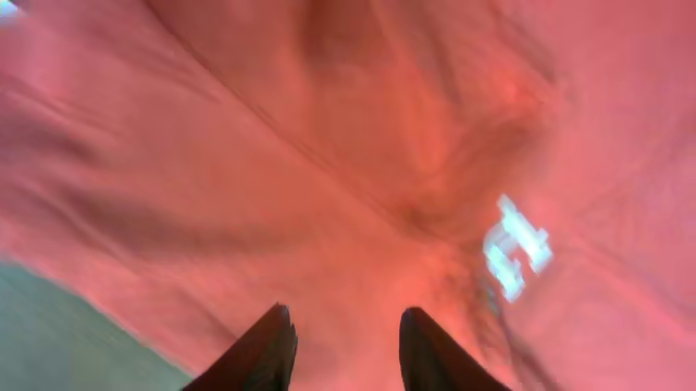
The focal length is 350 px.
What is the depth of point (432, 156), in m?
0.180
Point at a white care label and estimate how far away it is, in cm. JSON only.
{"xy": [513, 235], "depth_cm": 19.0}
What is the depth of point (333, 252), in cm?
18.3
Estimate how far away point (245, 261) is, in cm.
17.9
